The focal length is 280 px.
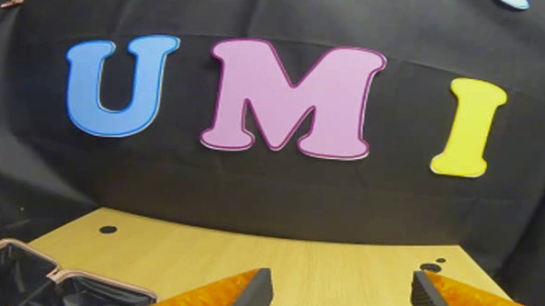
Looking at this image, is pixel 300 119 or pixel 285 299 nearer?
pixel 285 299

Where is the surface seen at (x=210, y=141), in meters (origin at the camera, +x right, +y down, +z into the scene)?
(-0.146, -0.031, 0.630)

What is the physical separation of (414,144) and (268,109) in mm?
342

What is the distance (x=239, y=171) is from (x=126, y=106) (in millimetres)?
362

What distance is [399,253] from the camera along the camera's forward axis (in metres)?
0.645

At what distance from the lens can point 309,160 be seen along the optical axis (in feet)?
2.030

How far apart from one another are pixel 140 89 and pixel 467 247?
1035 mm

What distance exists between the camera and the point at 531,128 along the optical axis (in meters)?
0.508

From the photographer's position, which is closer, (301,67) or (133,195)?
(301,67)

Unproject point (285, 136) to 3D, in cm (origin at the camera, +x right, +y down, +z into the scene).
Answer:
(2.7, -4.1, 60.8)

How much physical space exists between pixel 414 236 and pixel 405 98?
16.46 inches

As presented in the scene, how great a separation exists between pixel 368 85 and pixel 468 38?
1.008 ft

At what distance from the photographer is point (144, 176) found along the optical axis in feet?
2.252

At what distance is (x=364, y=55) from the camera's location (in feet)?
1.769

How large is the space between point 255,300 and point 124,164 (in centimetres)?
70.6

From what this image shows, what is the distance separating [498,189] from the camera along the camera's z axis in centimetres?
57.1

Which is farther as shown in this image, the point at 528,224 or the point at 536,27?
the point at 528,224

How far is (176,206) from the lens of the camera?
703 millimetres

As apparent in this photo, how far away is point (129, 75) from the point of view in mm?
594

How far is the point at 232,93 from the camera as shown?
0.592m

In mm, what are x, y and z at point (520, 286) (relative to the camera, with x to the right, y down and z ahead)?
(776, 486, 511)
